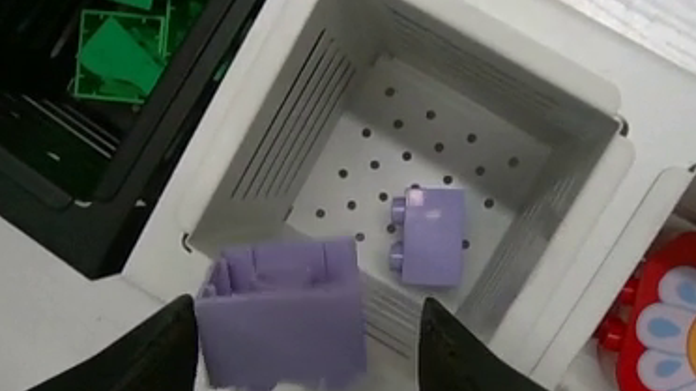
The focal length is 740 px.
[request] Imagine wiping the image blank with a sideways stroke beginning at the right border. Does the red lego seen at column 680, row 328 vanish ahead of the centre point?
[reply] yes
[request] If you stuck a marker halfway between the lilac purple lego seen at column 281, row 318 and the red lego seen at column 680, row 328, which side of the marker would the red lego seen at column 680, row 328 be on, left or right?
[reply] right
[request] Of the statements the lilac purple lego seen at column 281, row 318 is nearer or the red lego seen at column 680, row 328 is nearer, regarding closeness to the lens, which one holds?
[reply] the lilac purple lego is nearer
